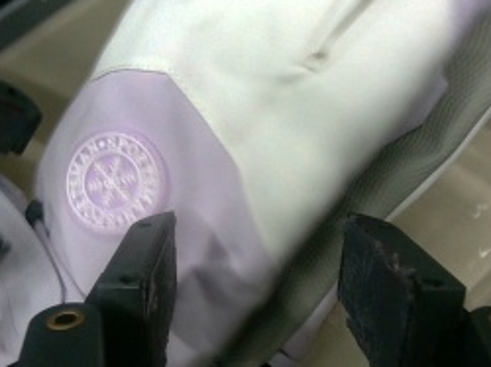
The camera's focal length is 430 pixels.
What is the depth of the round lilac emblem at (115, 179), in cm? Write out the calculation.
Actual span ≈ 2.5 cm
Endpoints: (71, 205), (154, 157)
Apparent span = √((154 − 71)² + (205 − 157)²) = 96 px
Distance = focal length × actual span / apparent span = 430 × 2.5 / 96 = 11.2 cm
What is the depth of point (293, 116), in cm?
11.2
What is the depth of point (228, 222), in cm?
11.6
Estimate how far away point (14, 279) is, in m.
0.118
